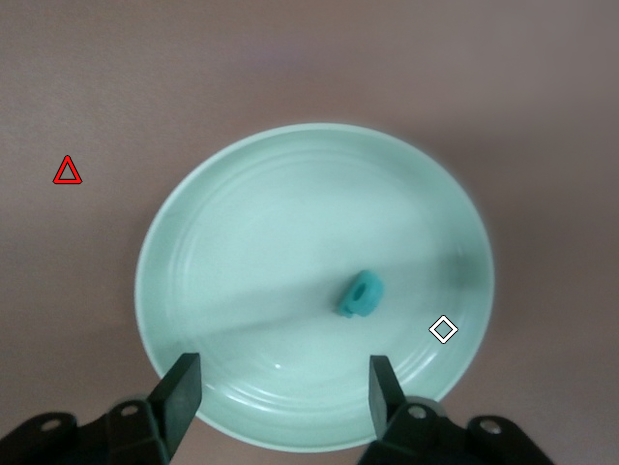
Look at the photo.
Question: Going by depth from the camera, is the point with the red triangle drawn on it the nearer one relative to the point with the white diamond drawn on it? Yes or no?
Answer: yes

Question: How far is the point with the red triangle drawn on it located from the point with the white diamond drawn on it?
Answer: 238 mm

